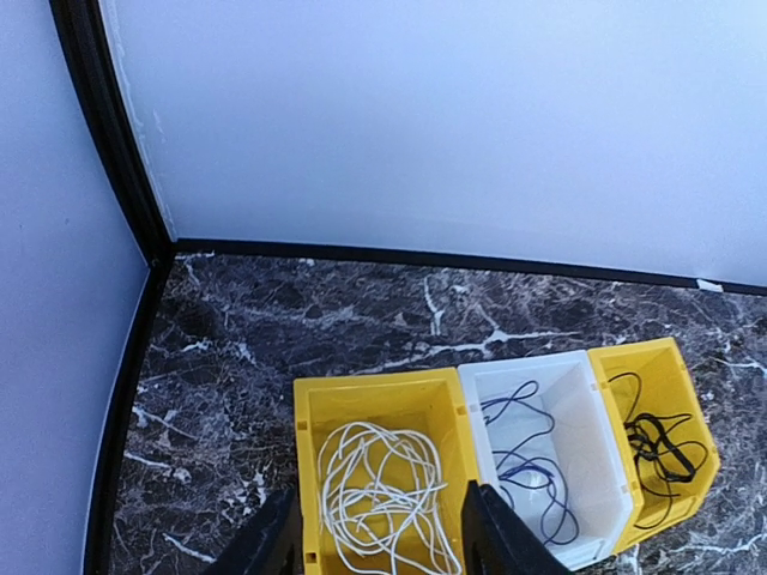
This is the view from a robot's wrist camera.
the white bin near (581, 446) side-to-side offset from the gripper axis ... 17.4 cm to the right
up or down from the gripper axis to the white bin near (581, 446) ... down
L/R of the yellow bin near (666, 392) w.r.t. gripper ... right
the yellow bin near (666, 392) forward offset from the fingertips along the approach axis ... 19.6 cm
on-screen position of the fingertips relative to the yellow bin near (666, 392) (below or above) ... below
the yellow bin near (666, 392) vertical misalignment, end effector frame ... 13.8 cm down
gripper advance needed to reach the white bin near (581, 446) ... 16.0 cm
